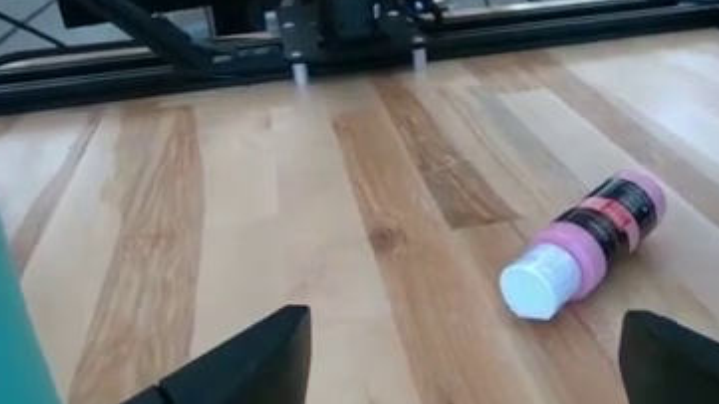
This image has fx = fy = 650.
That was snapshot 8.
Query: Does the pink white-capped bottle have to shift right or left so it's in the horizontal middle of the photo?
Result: left
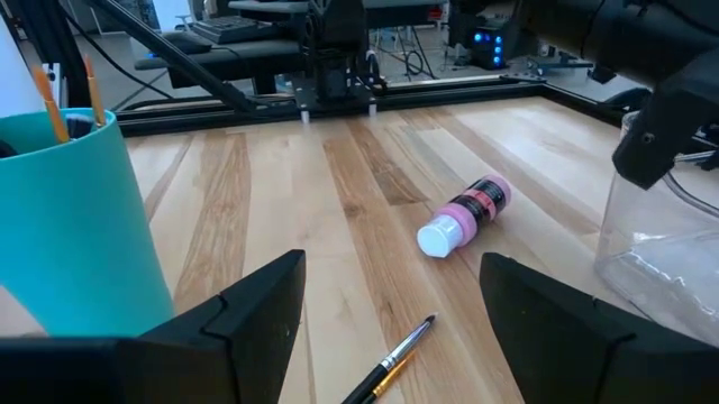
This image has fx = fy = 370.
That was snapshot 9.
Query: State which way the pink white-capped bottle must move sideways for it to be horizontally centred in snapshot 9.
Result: left
